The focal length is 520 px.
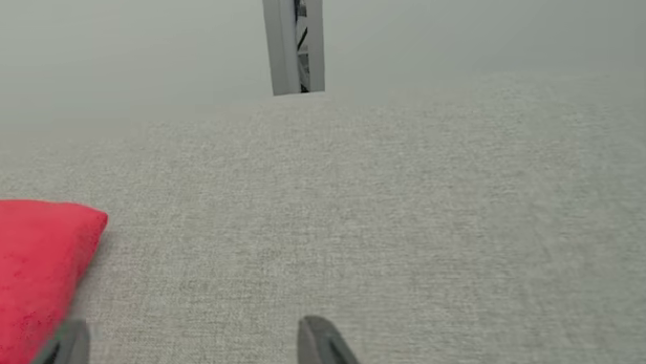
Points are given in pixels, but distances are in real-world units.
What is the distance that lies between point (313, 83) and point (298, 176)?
442 mm

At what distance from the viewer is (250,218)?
24.1cm

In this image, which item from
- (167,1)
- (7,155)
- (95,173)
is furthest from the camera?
(167,1)

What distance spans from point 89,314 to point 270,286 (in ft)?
0.24

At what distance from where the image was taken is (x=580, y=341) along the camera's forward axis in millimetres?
177

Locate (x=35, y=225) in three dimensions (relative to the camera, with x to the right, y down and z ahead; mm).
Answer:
(-120, 15, 199)

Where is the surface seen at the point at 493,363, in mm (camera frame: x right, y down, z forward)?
(52, 56, 169)

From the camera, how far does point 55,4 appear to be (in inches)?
24.19

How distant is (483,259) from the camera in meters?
0.21

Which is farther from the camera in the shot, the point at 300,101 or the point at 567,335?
the point at 300,101

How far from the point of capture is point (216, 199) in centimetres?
25.8

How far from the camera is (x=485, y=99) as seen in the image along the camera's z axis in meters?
0.35

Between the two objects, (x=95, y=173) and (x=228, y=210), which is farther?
(x=95, y=173)

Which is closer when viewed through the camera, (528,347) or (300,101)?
(528,347)

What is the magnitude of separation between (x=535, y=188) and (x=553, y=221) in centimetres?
2.5

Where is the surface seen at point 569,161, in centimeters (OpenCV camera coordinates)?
(10.8, -0.7, 27.3)

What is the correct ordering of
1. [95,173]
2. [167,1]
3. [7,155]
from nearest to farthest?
[95,173], [7,155], [167,1]

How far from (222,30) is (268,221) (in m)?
0.46

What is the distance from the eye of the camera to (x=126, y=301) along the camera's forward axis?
0.19m

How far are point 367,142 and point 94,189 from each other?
15.2 cm

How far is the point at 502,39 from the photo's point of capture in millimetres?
667

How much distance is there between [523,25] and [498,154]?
0.42 meters

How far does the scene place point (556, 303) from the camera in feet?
0.63
